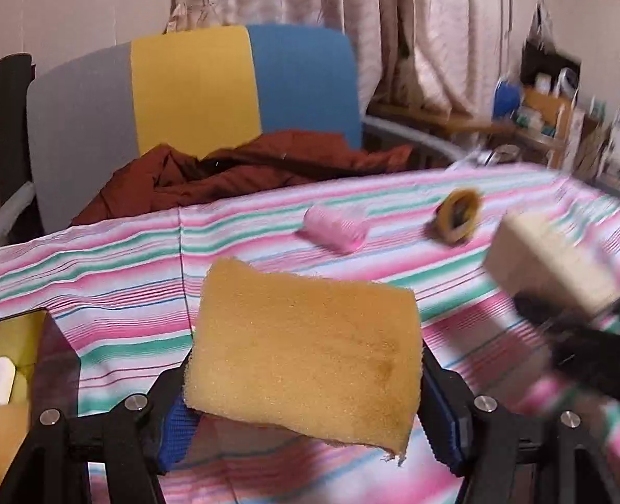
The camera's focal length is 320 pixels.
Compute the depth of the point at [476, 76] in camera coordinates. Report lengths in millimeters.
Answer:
It's roughly 1310 mm from the lens.
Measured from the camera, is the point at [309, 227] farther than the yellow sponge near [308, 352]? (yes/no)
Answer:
yes
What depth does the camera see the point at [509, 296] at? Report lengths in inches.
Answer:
The depth is 7.1 in.
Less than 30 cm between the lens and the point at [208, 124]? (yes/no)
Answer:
no
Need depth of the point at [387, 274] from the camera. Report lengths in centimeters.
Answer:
It's about 28.8 cm away.
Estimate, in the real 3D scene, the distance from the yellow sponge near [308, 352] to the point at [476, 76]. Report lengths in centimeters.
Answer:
Straight line: 176.5 cm.
